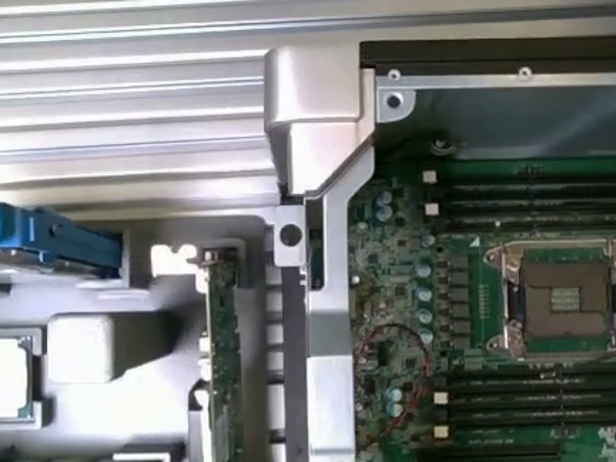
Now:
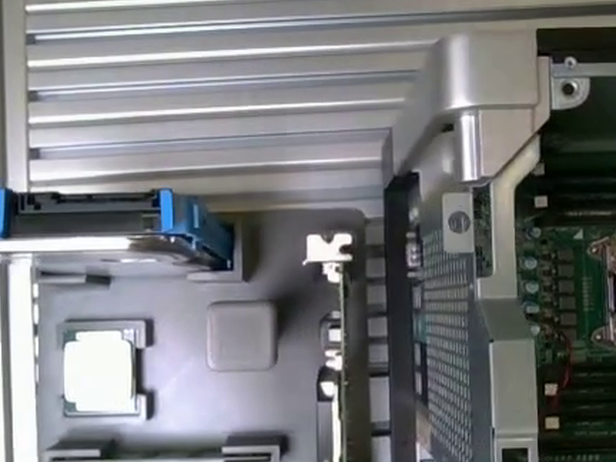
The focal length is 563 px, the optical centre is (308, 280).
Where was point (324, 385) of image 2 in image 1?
[197, 394]
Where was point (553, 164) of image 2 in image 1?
[450, 171]
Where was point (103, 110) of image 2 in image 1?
[6, 117]
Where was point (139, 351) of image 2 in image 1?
[36, 358]
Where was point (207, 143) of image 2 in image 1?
[108, 150]
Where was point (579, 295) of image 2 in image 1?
[475, 303]
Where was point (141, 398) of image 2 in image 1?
[37, 405]
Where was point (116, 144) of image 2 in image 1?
[18, 152]
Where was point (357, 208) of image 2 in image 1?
[257, 215]
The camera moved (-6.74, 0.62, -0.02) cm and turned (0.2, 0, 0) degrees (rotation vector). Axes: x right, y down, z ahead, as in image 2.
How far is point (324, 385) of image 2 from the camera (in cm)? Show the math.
Same point in image 1: (197, 394)
Lens distortion: small
Without the rotation = (197, 394) rotated by (-0.2, 0, 0) degrees = (197, 396)
Disparity in x = 197 - 324 = -127 px
Pixels from centre = 197 - 308 = -111 px
Depth = (focal length * move right - pixels from centre * move ahead) / disparity = (563 * (-6.74) - (-111) * (-0.02)) / (-127) = (-3794.62 - 2.22) / (-127) = -3796.84 / (-127) = 29.9 cm
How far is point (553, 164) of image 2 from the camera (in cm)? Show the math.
Same point in image 1: (450, 171)
Lens distortion: small
Without the rotation = (450, 171) rotated by (-0.2, 0, 0) degrees = (450, 173)
Disparity in x = 450 - 553 = -103 px
Pixels from centre = 450 - 308 = 142 px
Depth = (focal length * move right - pixels from centre * move ahead) / disparity = (563 * (-6.74) - 142 * (-0.02)) / (-103) = (-3794.62 - (-2.84)) / (-103) = -3791.78 / (-103) = 36.8 cm
